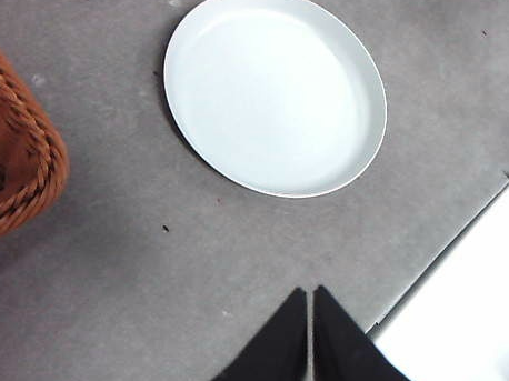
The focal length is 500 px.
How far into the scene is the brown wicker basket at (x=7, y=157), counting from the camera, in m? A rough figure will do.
0.31 metres

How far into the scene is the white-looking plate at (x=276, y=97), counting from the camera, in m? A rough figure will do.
0.42 metres

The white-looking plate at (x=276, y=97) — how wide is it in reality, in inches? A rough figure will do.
8 inches

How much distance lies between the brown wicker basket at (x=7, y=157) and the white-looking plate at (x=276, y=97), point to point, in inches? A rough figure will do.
8 inches

